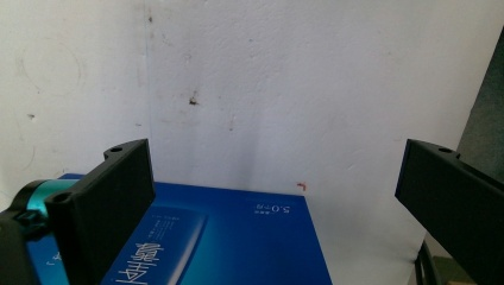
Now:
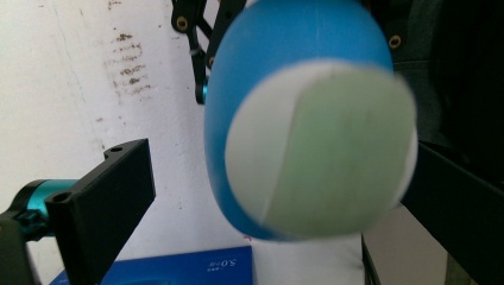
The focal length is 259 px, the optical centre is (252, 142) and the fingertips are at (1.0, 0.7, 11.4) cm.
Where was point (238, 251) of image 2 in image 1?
[291, 199]
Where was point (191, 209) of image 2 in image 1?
[245, 134]
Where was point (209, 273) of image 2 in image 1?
[257, 215]
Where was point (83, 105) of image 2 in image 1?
out of view
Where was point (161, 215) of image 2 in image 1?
[206, 133]
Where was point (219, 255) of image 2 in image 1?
[269, 199]
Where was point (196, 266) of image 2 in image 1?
[241, 205]
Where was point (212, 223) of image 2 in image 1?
[265, 158]
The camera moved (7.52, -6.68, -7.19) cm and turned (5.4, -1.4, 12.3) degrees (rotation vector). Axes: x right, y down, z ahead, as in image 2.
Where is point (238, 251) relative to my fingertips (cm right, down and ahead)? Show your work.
Match in image 1: (291, 199)
Lens distortion: small
Without the rotation = (291, 199) rotated by (-5.4, 1.4, -12.3) degrees = (313, 215)
Shift in x = 313 − 238 = 75 px
Pixels from centre = 313 − 252 = 61 px
Depth = (focal length × move right − pixels from centre × move ahead) / shift = (259 × 7.52 − 61 × (-7.19)) / 75 = (1947.68 − (-438.59)) / 75 = 2386.27 / 75 = 31.8 cm
Right of the camera = (x − centre x) × depth / focal length = (238 − 252) × 31.8 / 259 = -1.7 cm
Down from the camera = (y − centre y) × depth / focal length = (251 − 142) × 31.8 / 259 = 13.4 cm
Offset = (right, down, depth) − fingertips = (-1.7, 13.4, 31.8) − (1.0, 0.7, 11.4) = (-2.7, 12.7, 20.4) cm
Between the fingers? no
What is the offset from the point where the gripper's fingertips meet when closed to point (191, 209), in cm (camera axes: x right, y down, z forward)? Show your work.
Match in image 1: (245, 134)
Lens distortion: small
Without the rotation = (245, 134) rotated by (-5.4, 1.4, -12.3) degrees = (252, 159)
Shift in x = 252 − 191 = 61 px
Pixels from centre = 252 − 252 = 0 px
Depth = (focal length × move right − pixels from centre × move ahead) / shift = (259 × 7.52 − 0 × (-7.19)) / 61 = (1947.68 − 0) / 61 = 1947.68 / 61 = 31.9 cm
Right of the camera = (x − centre x) × depth / focal length = (191 − 252) × 31.9 / 259 = -7.5 cm
Down from the camera = (y − centre y) × depth / focal length = (209 − 142) × 31.9 / 259 = 8.3 cm
Offset = (right, down, depth) − fingertips = (-7.5, 8.3, 31.9) − (1.0, 0.7, 11.4) = (-8.5, 7.6, 20.5) cm
Between the fingers? no
